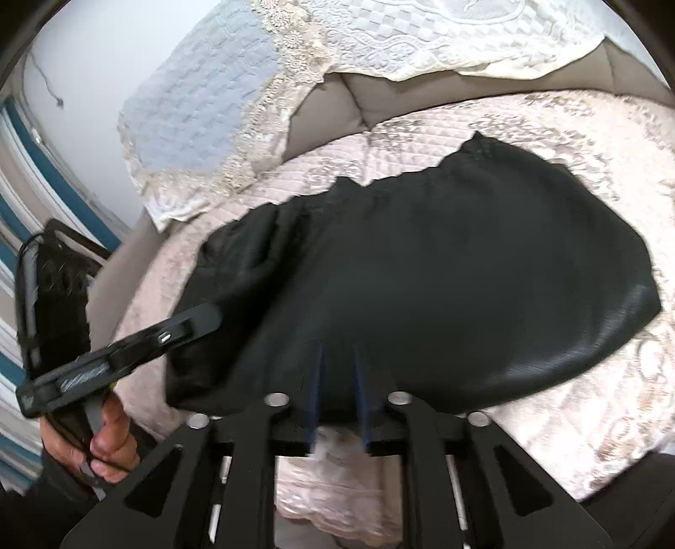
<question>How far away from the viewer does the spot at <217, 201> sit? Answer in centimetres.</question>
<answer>58.0 centimetres</answer>
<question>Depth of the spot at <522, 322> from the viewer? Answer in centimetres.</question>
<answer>10.9 centimetres</answer>
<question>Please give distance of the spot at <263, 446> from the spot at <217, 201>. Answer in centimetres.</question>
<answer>63.9 centimetres</answer>
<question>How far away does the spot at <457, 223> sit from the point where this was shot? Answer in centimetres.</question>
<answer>16.7 centimetres</answer>
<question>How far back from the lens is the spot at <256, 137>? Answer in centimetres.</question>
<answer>47.2 centimetres</answer>
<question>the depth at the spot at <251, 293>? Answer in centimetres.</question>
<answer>19.0 centimetres</answer>
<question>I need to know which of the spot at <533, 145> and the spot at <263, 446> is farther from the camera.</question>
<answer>the spot at <533, 145></answer>
